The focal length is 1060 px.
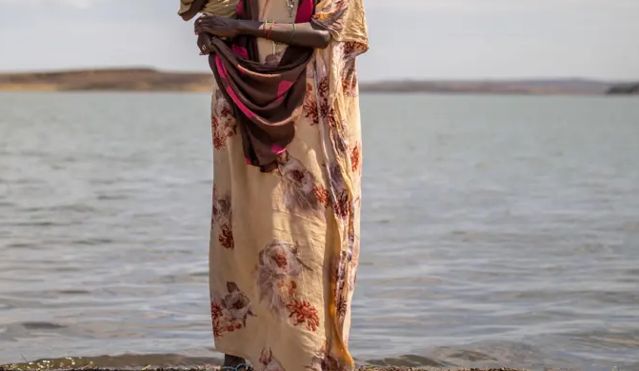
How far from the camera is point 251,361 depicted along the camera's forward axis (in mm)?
5514

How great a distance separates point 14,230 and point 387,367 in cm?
919

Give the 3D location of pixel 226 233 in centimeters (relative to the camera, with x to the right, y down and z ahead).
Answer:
(-49, 25, 551)

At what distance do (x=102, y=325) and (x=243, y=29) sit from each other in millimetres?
4399

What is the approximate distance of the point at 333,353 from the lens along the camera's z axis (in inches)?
214

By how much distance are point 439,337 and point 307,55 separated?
4155 mm

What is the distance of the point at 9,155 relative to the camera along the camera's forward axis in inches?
1295

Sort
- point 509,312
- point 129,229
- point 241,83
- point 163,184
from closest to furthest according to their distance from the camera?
point 241,83, point 509,312, point 129,229, point 163,184

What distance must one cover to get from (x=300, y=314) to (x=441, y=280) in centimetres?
637

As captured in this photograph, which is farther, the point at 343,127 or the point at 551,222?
the point at 551,222

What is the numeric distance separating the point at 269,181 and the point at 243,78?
54cm

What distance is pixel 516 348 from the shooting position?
8.63 meters

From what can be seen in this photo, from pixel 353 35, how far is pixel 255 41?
1.70 feet

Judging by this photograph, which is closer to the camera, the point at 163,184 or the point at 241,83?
the point at 241,83

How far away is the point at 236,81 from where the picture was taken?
533cm

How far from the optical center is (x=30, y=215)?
16736mm

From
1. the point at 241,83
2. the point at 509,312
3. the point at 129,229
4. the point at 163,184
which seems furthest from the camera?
the point at 163,184

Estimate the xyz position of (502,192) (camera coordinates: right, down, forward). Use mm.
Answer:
(3753, 136, 22084)

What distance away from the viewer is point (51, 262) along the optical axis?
12.2 metres

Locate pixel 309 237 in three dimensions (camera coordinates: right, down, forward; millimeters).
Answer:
(-50, 262, 5379)

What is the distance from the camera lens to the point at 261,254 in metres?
5.41

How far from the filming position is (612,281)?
11.8m

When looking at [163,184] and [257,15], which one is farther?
[163,184]
